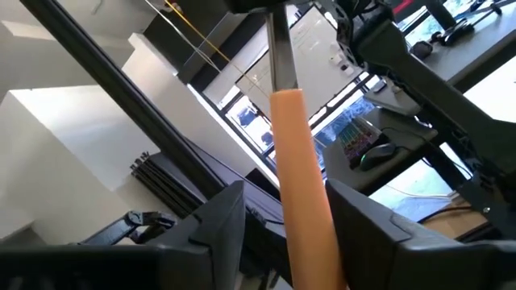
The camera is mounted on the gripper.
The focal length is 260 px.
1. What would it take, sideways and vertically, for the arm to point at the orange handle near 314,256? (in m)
0.006 right / 0.005 down
